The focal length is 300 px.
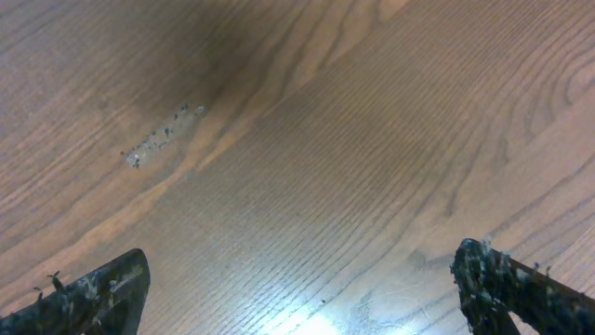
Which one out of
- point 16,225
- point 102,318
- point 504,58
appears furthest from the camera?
point 504,58

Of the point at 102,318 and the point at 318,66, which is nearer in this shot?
the point at 102,318

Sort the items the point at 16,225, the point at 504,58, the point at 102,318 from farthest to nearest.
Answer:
the point at 504,58
the point at 16,225
the point at 102,318

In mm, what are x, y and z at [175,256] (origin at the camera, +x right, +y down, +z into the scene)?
(-104, 79, 263)

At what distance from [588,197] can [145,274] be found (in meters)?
0.381

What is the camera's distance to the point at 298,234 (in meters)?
0.270

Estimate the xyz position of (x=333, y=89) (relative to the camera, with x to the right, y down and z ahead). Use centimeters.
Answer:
(3.6, -7.1, 28.2)

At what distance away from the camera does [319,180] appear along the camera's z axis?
0.901 feet

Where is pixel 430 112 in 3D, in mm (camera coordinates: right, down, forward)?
(129, -51, 285)

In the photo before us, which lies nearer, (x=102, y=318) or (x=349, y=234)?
(x=102, y=318)

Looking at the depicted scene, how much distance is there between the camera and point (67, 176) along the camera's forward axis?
26.2 centimetres

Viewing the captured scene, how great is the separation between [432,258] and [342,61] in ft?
0.656

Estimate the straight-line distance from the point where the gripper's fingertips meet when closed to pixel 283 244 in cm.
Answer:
17.7

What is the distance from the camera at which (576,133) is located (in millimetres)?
292

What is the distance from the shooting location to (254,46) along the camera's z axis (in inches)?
11.09

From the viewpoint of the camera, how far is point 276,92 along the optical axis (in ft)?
0.917

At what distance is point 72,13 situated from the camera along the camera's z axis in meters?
0.273

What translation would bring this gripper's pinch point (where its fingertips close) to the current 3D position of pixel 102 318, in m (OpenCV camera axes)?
(-0.048, 0.004, -0.019)

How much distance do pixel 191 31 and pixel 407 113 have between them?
0.216 m

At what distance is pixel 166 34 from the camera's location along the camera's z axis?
27.7 centimetres

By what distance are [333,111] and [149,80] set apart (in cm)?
17.1

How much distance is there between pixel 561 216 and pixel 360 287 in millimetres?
205

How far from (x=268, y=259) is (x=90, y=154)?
182 millimetres

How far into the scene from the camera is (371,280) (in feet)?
0.884

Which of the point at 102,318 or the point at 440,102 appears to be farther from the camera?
the point at 440,102

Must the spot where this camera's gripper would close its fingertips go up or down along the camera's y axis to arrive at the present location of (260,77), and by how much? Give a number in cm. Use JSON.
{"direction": "up", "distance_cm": 11.7}

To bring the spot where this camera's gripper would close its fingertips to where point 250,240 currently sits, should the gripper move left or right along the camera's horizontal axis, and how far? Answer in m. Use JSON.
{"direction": "left", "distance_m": 0.039}
